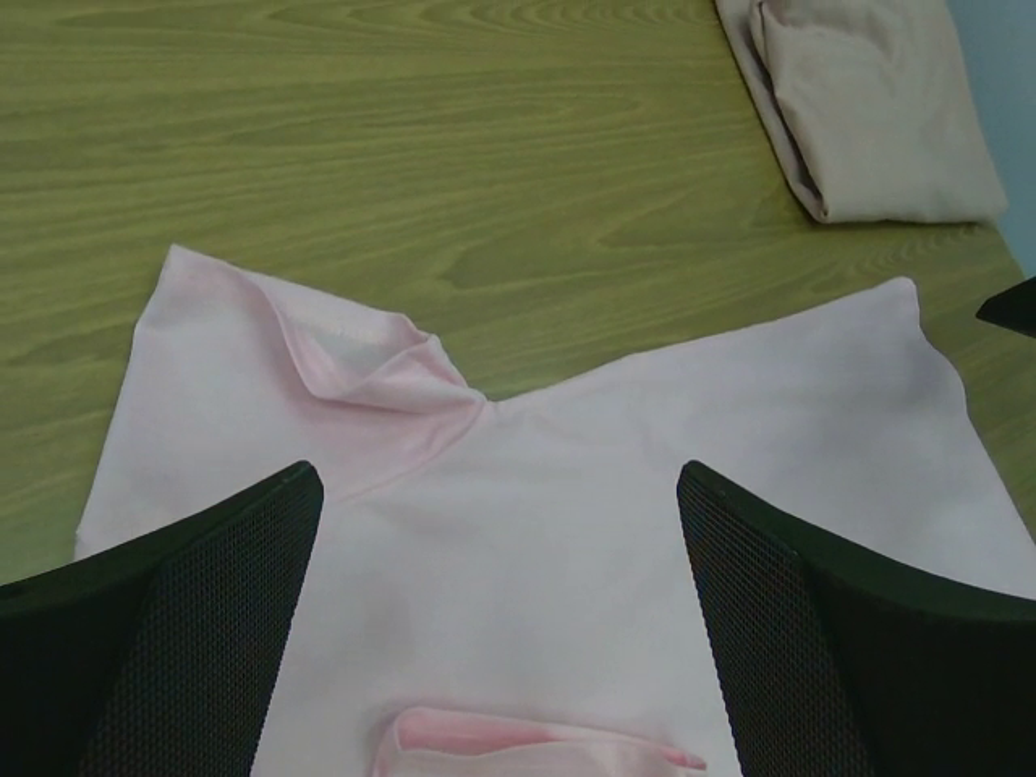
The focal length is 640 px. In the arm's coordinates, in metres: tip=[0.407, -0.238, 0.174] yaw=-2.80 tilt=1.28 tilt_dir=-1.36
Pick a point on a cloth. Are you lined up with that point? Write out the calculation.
Cloth: pixel (429, 743)
Going straight down, the gripper lands at: (375, 554)
Gap right in the image ≈ 0.029 m
Gap up in the image ≈ -0.077 m
Image right, in the arm's axes = (cos(yaw), sin(yaw)) = (cos(-2.80), sin(-2.80)) = (-0.942, -0.335)
Image up, in the arm's axes = (-sin(yaw), cos(yaw)) = (0.335, -0.942)
Move = gap right × image right + gap up × image up = 0.029 × (-0.942, -0.335) + (-0.077) × (0.335, -0.942) = (-0.053, 0.063) m
New position = tip + move = (0.407, -0.238) + (-0.053, 0.063) = (0.354, -0.175) m
Length of the move = √((-0.053)² + 0.063²) = 0.082 m
Lined up (within 0.02 m)? 0.082 ≥ 0.02, so no
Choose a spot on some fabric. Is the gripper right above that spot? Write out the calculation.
Fabric: pixel (502, 573)
Going straight down, the gripper lands at: (375, 554)
Gap right in the image ≈ 0.059 m
Gap up in the image ≈ -0.006 m
Image right, in the arm's axes = (cos(yaw), sin(yaw)) = (cos(-2.80), sin(-2.80)) = (-0.942, -0.335)
Image up, in the arm's axes = (-sin(yaw), cos(yaw)) = (0.335, -0.942)
Move = gap right × image right + gap up × image up = 0.059 × (-0.942, -0.335) + (-0.006) × (0.335, -0.942) = (-0.058, -0.014) m
New position = tip + move = (0.407, -0.238) + (-0.058, -0.014) = (0.349, -0.252) m
Length of the move = √((-0.058)² + (-0.014)²) = 0.060 m
Lined up (within 0.02 m)? 0.060 ≥ 0.02, so no
